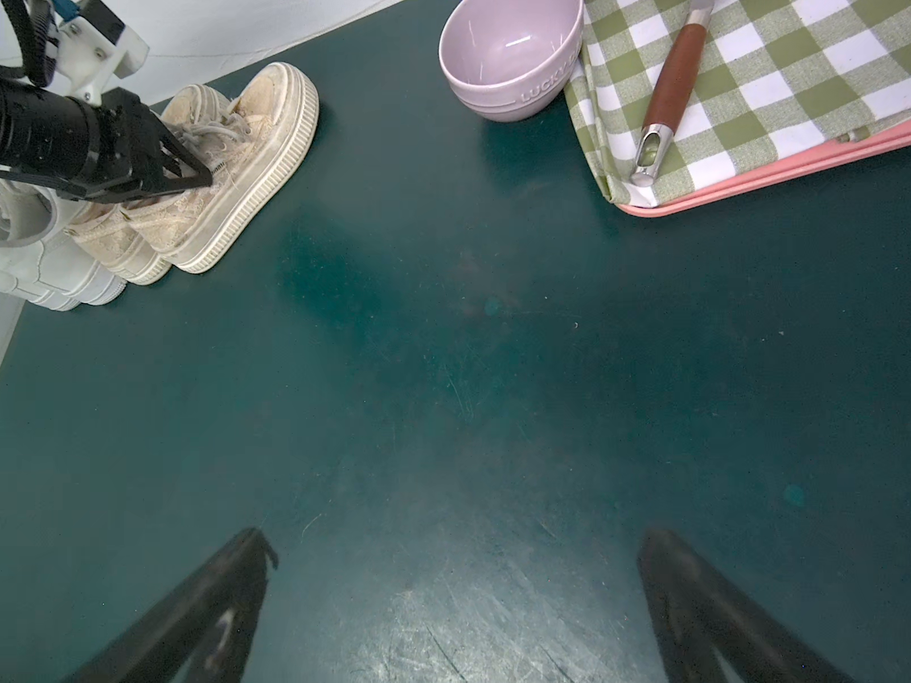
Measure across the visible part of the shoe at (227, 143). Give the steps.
True size ≈ 24.3 cm
Endpoints: (145, 239), (293, 66)
Size in the image = sqrt((293 - 145)^2 + (239 - 66)^2) = 228 px
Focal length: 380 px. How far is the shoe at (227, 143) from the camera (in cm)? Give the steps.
Distance = focal length * true size / size in the image = 380 * 24.3 / 228 = 40.5 cm
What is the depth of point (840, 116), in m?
0.248
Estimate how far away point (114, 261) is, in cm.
45.2
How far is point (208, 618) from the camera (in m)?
0.067
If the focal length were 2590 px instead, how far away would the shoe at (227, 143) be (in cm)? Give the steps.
Distance = focal length * true size / size in the image = 2590 * 24.3 / 228 = 276.0 cm
